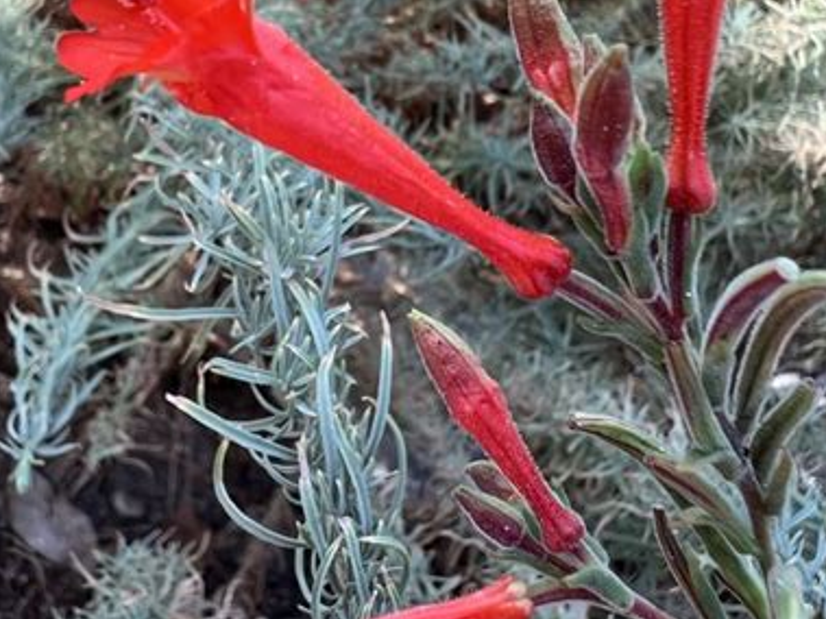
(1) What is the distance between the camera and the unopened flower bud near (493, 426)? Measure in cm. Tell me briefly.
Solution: Approximately 12.7 cm.
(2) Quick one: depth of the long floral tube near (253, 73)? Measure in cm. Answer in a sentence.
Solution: It's about 11.8 cm away.
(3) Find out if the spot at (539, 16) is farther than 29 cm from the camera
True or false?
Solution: false
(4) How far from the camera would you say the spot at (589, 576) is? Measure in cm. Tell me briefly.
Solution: Roughly 12.4 cm from the viewpoint.
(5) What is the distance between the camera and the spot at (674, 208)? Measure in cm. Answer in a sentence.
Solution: The depth is 11.8 cm.
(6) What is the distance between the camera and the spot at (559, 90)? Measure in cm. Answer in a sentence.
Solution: I'd say 12.1 cm.
